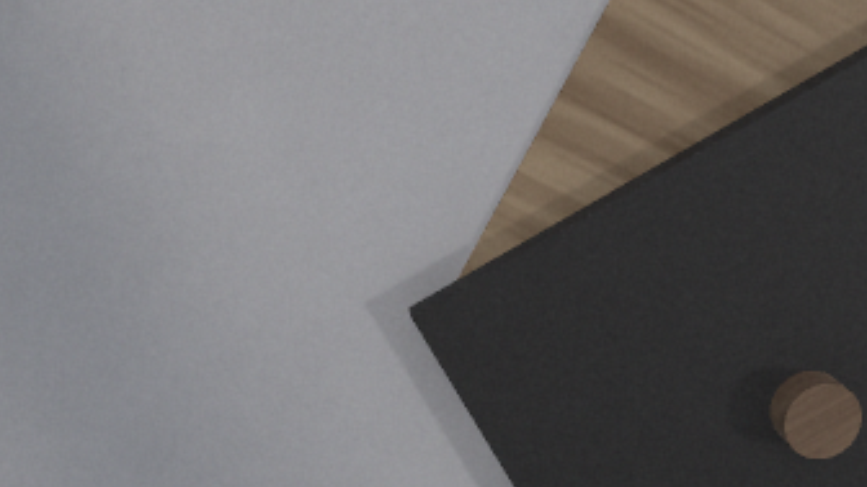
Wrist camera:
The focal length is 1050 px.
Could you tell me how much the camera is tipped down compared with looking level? roughly 73°
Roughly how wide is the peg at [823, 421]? roughly 0.025 m
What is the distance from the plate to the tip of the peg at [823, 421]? roughly 0.010 m
